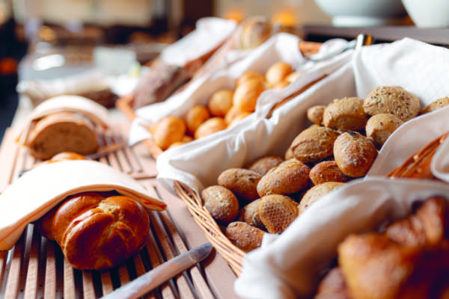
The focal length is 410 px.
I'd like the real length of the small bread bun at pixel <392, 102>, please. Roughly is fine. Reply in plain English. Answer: Probably 80 millimetres.
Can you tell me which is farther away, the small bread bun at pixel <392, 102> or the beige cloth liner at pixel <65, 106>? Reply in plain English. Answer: The beige cloth liner, it's more distant.
